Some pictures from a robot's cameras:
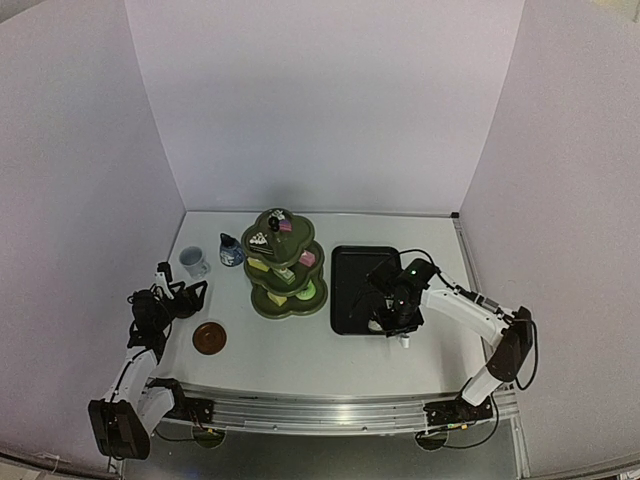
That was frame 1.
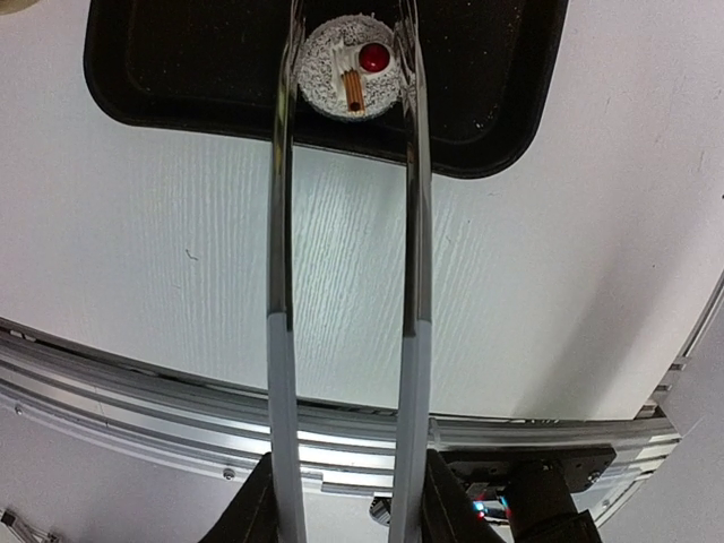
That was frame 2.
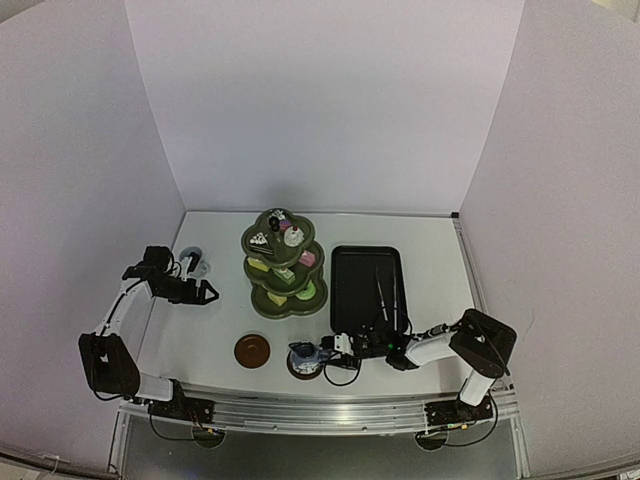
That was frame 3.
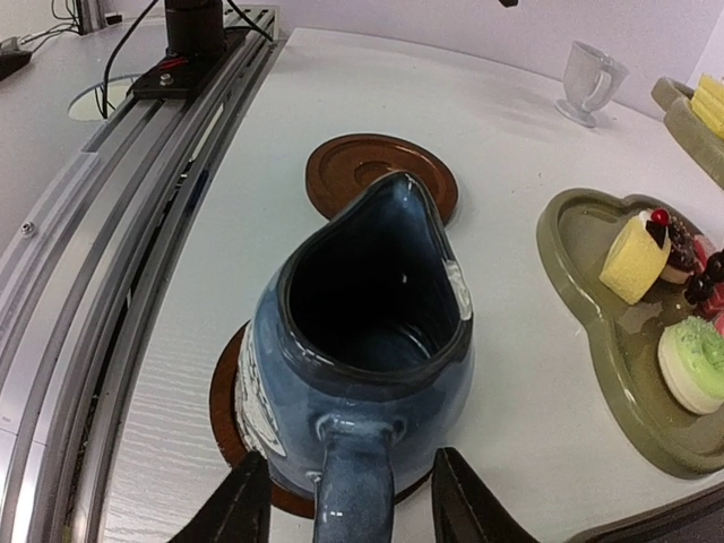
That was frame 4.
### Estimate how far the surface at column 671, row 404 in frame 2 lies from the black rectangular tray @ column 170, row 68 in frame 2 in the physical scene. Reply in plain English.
Estimated: 54.8 cm.

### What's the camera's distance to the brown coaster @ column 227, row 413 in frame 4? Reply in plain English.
Looks like 16.0 cm.

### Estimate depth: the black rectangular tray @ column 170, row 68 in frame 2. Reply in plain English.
Approximately 17.7 cm.

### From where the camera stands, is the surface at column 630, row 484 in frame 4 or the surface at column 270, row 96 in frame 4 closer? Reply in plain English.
The closer one is the surface at column 630, row 484 in frame 4.

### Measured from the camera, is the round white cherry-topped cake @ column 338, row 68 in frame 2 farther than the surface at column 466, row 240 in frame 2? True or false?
false

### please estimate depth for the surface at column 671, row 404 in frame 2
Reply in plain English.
That's 32.1 cm.

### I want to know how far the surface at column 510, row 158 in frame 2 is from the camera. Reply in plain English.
18.0 cm, roughly.

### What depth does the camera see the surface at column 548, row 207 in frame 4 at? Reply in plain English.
27.4 cm or so.

